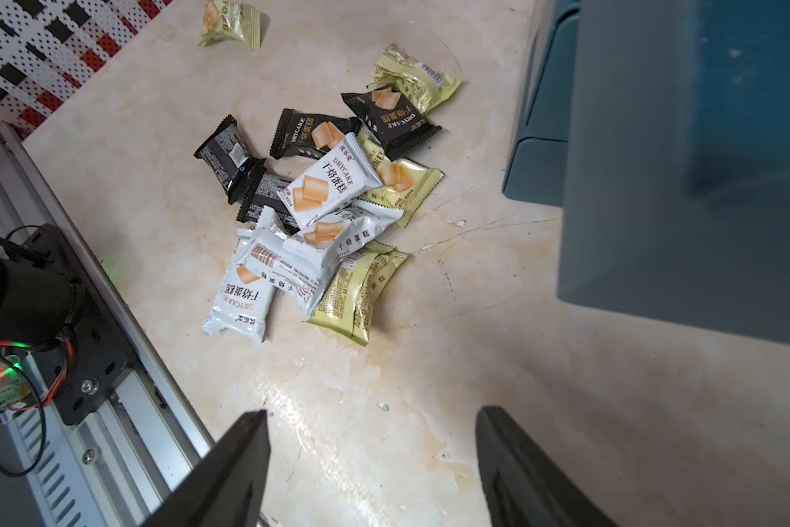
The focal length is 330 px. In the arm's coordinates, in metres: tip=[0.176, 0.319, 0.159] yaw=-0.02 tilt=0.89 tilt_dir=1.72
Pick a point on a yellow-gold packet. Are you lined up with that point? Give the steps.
Yellow-gold packet: pixel (355, 293)
Where the gripper would land if it went straight down: (412, 417)
Offset right in the picture: about -0.035 m
Offset up in the picture: about 0.075 m
Picture right, in the arm's axes = (cos(yaw), sin(yaw)) = (cos(-0.02), sin(-0.02)) = (1.000, -0.020)
Picture up, in the arm's axes = (-sin(yaw), cos(yaw)) = (0.020, 1.000)
Move = offset right * picture right + offset up * picture up = -0.035 * (1.000, -0.020) + 0.075 * (0.020, 1.000) = (-0.034, 0.076) m
Target = tip + move = (0.176, 0.319) + (-0.034, 0.076) = (0.142, 0.395) m
Distance to move = sqrt((-0.034)^2 + 0.076^2) = 0.083 m
Lined up (within 0.02 m)? 0.083 >= 0.02, so no
